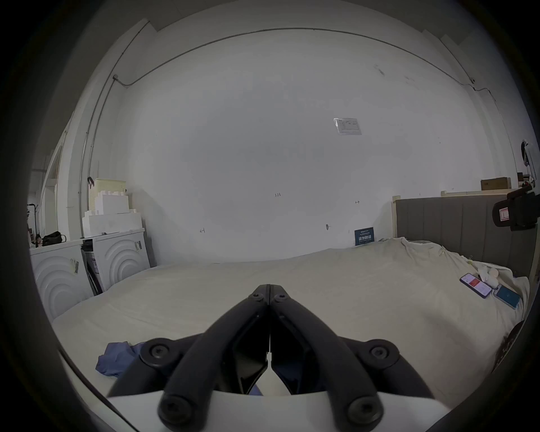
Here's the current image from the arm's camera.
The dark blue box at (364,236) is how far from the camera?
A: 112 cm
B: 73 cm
A
